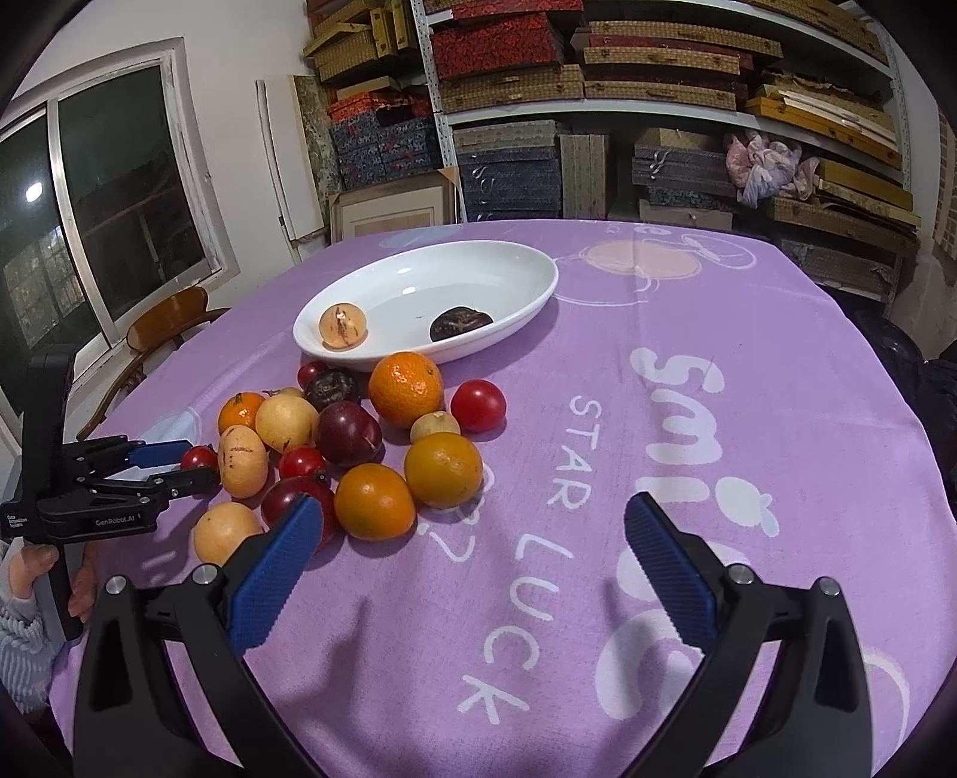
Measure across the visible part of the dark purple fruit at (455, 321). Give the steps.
Actual size ≈ 4.3 cm
Edges: (430, 330), (483, 312)
Size in pixels = √((483 − 430)² + (330 − 312)²) = 56 px
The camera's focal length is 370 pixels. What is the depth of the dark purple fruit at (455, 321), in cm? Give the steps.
Distance = focal length × actual size ÷ size in pixels = 370 × 4.3 ÷ 56 = 28.4 cm
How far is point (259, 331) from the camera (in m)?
0.434
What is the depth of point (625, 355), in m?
0.263
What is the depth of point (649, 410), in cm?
21.4
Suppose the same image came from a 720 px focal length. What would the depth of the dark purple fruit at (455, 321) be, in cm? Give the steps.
Distance = focal length × actual size ÷ size in pixels = 720 × 4.3 ÷ 56 = 55.3 cm
